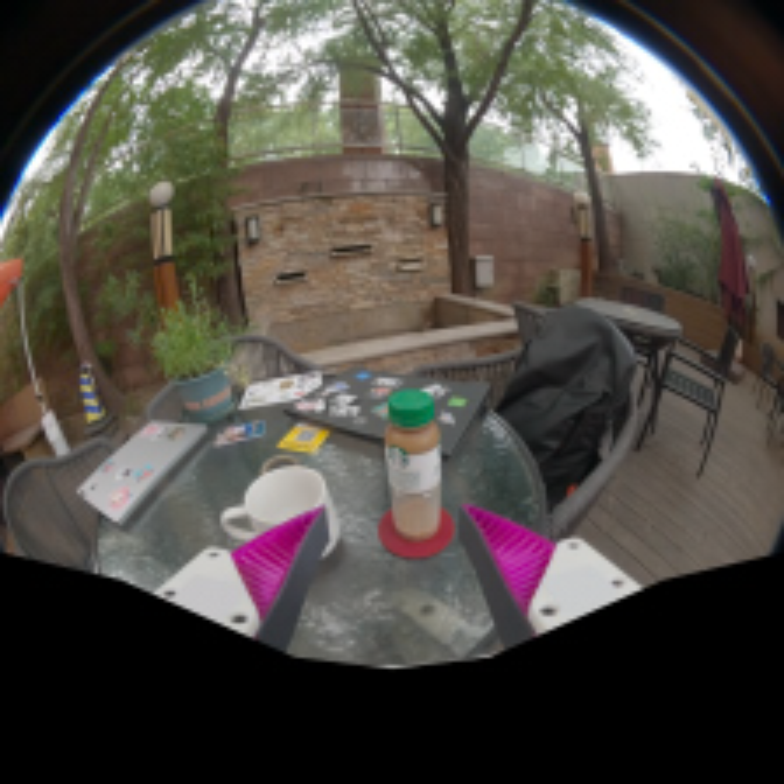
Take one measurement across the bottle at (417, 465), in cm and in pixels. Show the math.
Actual size ≈ 4.8 cm
Edge pixels: (386, 465), (439, 465)
Size in the image = 439 − 386 = 53 px
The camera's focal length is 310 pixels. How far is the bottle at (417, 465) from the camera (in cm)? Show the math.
Distance = focal length × actual size ÷ size in the image = 310 × 4.8 ÷ 53 = 28.1 cm
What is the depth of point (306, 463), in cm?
46.5
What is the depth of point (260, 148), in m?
2.60
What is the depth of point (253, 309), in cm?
328.3
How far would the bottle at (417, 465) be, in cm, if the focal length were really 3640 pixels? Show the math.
Distance = focal length × actual size ÷ size in the image = 3640 × 4.8 ÷ 53 = 329.7 cm
